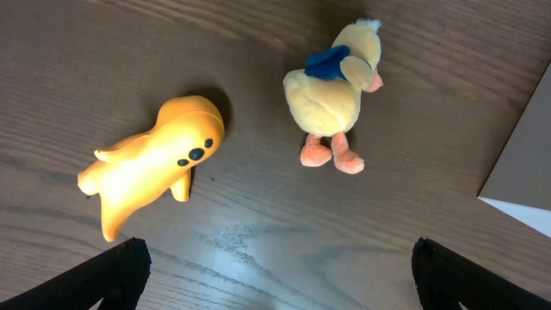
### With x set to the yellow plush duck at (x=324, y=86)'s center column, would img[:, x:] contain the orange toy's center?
No

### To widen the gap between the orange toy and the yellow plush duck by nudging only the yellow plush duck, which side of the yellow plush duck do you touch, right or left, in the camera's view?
Left

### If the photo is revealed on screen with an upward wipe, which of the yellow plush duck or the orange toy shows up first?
The orange toy

